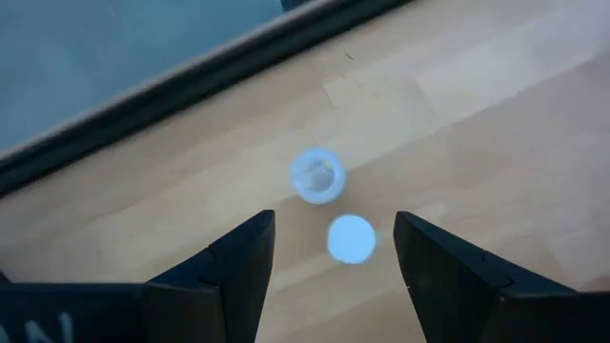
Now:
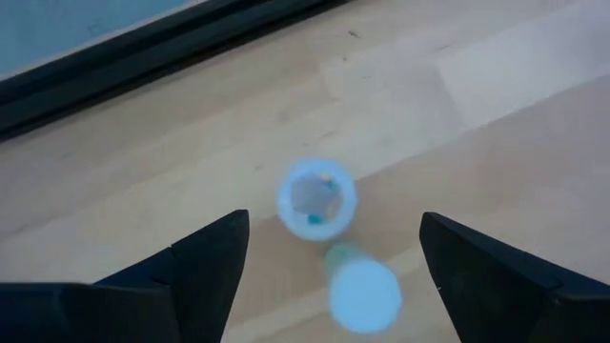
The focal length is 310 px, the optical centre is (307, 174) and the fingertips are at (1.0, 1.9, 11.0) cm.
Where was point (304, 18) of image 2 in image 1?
[310, 48]
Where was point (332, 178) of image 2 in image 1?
[327, 162]
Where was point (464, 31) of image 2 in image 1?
[438, 50]
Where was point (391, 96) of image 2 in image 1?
[379, 104]
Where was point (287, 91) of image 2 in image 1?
[298, 104]
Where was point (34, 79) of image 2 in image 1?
[124, 107]
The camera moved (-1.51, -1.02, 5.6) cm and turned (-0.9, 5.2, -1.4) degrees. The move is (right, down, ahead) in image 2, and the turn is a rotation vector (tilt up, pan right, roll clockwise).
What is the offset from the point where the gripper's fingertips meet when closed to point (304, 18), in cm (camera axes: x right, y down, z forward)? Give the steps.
Same point in image 1: (310, 48)
Lens distortion: small
Corrected for the turn = (310, 48) rotated by (0.9, -5.2, 1.4) degrees = (285, 42)
Shift in y = 42 - 18 = 24 px
Pixels from centre = 42 - 174 = -132 px
Depth = (focal length × move down - pixels from centre × move ahead) / shift = (310 × (-1.02) - (-132) × 5.6) / 24 = (-316.2 - (-739.2)) / 24 = 423 / 24 = 17.6 cm
Right of the camera = (x - centre x) × depth / focal length = (304 - 307) × 17.6 / 310 = -0.2 cm
Down from the camera = (y - centre y) × depth / focal length = (18 - 174) × 17.6 / 310 = -8.9 cm
Offset = (right, down, depth) - fingertips = (-0.2, -8.9, 17.6) - (1.0, 1.9, 11.0) = (-1.2, -10.8, 6.6) cm
Between the fingers? no
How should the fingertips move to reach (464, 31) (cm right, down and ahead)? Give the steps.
Same point in image 1: (438, 50)
Lens distortion: small
Corrected for the turn = (438, 50) rotated by (0.9, -5.2, 1.4) degrees = (410, 51)
Shift in x = 410 - 464 = -54 px
Pixels from centre = 410 - 307 = 103 px
Depth = (focal length × move right - pixels from centre × move ahead) / shift = (310 × (-1.51) - 103 × 5.6) / (-54) = (-468.1 - 576.8) / (-54) = -1044.9 / (-54) = 19.4 cm
Right of the camera ≈ 10.0 cm
Down from the camera ≈ -9.0 cm
Offset = (right, down, depth) - fingertips = (10.0, -9.0, 19.4) - (1.0, 1.9, 11.0) = (9.0, -10.9, 8.4) cm
Between the fingers? no
